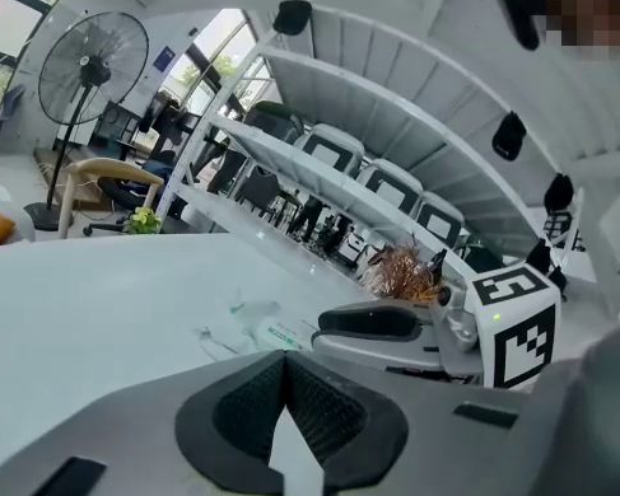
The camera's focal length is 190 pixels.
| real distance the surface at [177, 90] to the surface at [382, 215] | 483 centimeters |
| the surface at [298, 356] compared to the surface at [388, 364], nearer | the surface at [298, 356] |
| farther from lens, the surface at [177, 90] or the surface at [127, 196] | the surface at [177, 90] |
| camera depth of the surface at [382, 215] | 71 centimeters |
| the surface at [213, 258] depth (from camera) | 34 centimeters |
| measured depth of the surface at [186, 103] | 319 centimeters |
